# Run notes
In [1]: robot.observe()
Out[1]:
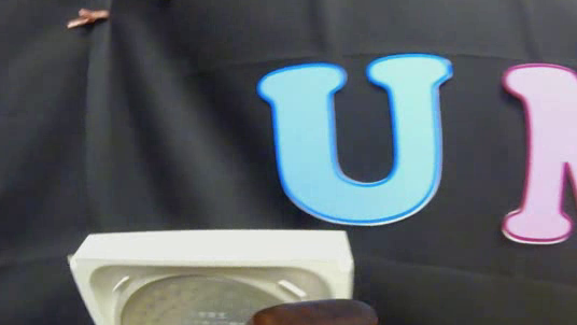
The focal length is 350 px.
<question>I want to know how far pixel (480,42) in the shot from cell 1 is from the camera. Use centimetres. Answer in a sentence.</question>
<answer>The camera is 45.4 centimeters from pixel (480,42) in the shot from cell 1.</answer>
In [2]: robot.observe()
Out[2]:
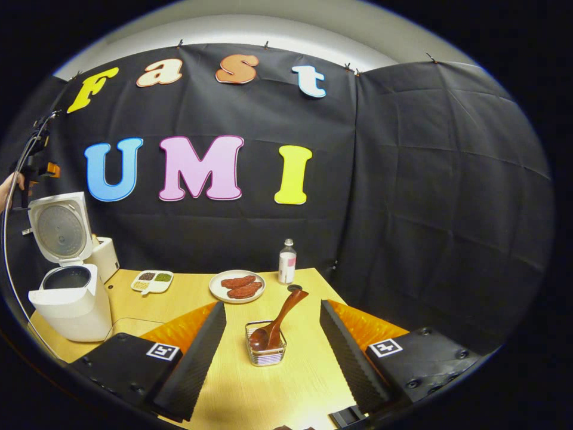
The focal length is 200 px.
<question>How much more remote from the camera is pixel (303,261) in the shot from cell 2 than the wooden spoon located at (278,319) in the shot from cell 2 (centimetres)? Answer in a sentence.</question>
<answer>The gap is 64.3 centimeters.</answer>
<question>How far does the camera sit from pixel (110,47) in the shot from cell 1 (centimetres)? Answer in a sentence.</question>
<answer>Its depth is about 69.3 centimeters.</answer>
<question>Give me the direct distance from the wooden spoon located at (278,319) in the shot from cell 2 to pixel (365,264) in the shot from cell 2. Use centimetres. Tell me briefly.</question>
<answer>71.1 centimeters</answer>
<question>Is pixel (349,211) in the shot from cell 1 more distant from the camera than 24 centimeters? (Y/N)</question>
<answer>Y</answer>
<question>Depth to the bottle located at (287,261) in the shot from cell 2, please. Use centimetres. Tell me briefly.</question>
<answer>Maybe 65.4 centimeters.</answer>
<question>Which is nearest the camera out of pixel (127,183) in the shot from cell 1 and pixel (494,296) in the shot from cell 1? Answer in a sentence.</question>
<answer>The closer one is pixel (494,296) in the shot from cell 1.</answer>
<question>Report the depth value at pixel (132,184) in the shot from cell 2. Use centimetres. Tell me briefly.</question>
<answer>Maybe 60.5 centimeters.</answer>
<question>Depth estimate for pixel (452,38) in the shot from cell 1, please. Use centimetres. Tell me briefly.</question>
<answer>47.0 centimeters, roughly.</answer>
